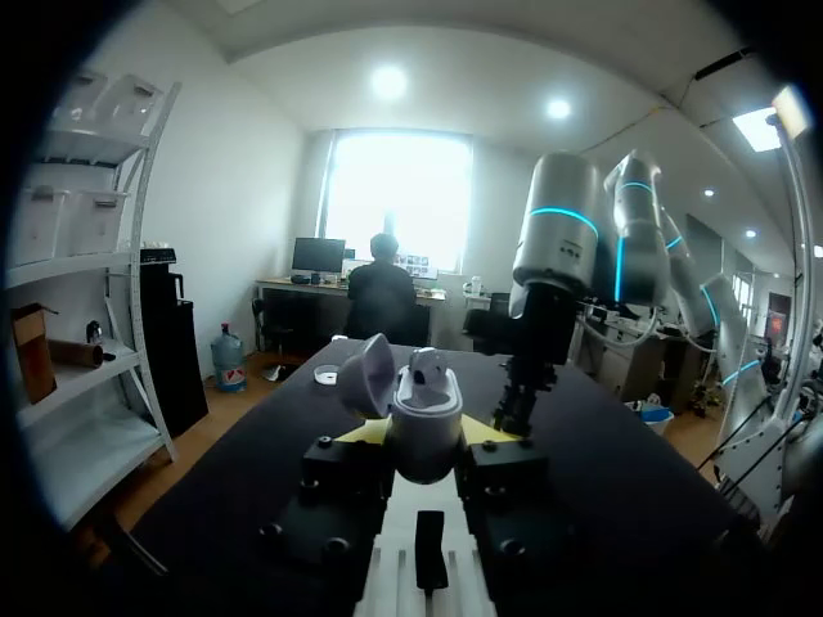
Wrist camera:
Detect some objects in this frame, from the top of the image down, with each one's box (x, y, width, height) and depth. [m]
1. black computer monitor: [292, 238, 53, 36], 2.543 m
2. blue water jug: [211, 323, 36, 69], 1.511 m
3. white round container: [314, 365, 24, 21], 0.488 m

